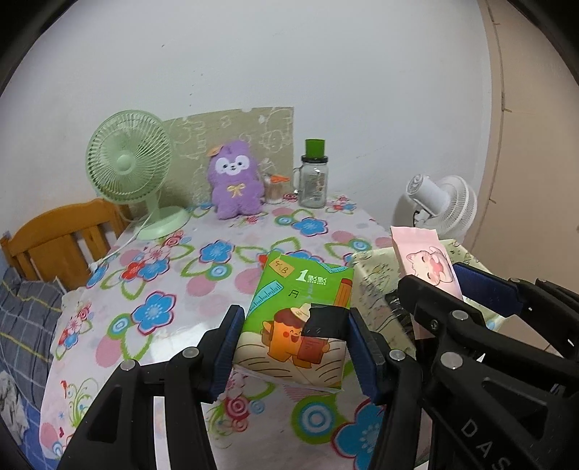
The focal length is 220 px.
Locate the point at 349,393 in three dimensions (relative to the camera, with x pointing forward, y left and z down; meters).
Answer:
(0.207, -0.063, 0.156)

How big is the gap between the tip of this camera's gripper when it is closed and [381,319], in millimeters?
102

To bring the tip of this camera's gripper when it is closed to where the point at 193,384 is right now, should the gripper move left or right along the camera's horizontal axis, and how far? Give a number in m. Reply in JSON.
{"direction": "left", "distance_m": 0.033}

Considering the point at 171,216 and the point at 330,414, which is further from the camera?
the point at 171,216

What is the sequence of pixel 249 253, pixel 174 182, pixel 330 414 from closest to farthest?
1. pixel 330 414
2. pixel 249 253
3. pixel 174 182

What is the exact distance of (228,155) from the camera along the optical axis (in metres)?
0.551

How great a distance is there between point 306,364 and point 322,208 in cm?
55.5

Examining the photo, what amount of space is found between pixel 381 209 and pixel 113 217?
0.992m

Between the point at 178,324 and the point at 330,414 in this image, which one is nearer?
the point at 330,414

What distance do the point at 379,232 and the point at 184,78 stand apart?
683 mm

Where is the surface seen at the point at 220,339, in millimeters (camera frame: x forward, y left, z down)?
(85, 30, 36)

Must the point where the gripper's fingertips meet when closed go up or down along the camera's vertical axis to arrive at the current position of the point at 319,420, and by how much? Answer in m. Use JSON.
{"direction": "down", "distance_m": 0.139}

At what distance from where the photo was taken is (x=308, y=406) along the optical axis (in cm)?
19.7

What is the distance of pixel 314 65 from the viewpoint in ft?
1.624

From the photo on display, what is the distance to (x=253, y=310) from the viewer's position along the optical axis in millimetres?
107

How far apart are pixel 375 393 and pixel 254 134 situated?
2.224ft

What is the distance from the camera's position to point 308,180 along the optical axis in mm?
568

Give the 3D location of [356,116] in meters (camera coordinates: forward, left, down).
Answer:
(0.617, -0.214, -0.453)

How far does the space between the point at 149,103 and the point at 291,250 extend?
59.8 centimetres

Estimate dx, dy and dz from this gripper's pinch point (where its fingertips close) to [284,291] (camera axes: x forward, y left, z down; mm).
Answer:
(-16, 4, -15)

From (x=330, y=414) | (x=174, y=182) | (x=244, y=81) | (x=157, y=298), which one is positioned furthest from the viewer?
(x=174, y=182)

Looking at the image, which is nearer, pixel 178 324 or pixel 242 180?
pixel 178 324

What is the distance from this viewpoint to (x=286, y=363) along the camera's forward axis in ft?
0.301

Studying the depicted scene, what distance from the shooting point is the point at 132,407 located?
0.041 meters

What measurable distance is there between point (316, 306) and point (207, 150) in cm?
63.2

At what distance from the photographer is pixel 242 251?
438mm

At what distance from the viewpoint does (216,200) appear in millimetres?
545
